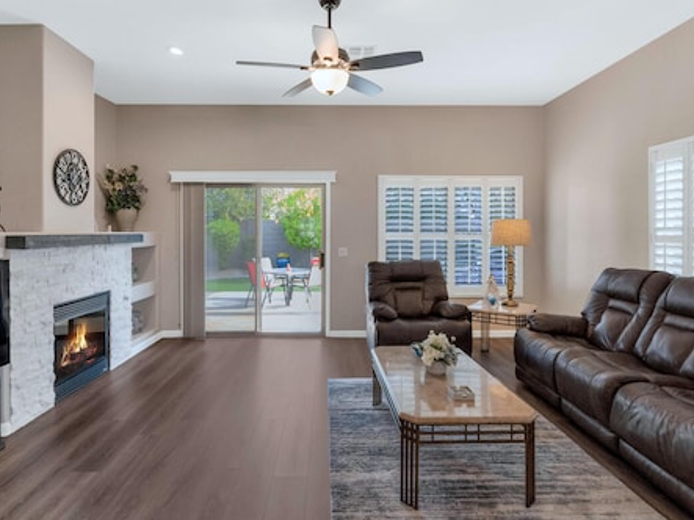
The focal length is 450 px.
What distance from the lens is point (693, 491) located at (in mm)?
2164

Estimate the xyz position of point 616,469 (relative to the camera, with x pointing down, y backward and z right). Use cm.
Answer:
(124, -270, 160)

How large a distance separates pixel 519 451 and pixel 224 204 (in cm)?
472

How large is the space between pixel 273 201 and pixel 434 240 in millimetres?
2293

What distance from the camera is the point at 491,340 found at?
6.08 m

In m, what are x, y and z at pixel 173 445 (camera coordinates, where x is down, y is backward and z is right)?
(1.25, -3.01, -1.17)

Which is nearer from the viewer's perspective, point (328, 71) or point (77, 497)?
point (77, 497)

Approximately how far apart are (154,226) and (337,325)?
2.84m

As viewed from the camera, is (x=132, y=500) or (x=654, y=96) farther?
(x=654, y=96)

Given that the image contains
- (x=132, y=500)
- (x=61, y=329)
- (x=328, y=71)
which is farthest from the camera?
(x=61, y=329)

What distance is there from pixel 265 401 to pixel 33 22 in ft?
12.2

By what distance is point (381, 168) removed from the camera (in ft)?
20.2

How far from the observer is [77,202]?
4322mm

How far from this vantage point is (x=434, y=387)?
2.73 m

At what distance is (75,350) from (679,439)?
4579 millimetres

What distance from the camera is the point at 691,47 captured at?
3.71 metres

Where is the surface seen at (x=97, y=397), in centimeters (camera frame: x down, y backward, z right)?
(120, -393, -219)

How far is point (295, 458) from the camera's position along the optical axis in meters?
2.84

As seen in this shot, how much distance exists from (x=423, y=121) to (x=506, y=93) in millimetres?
1090

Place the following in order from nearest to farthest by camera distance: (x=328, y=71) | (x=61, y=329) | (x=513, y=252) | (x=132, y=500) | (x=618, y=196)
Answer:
(x=132, y=500) < (x=328, y=71) < (x=61, y=329) < (x=618, y=196) < (x=513, y=252)

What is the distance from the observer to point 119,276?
489cm

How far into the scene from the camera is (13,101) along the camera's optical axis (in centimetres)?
377
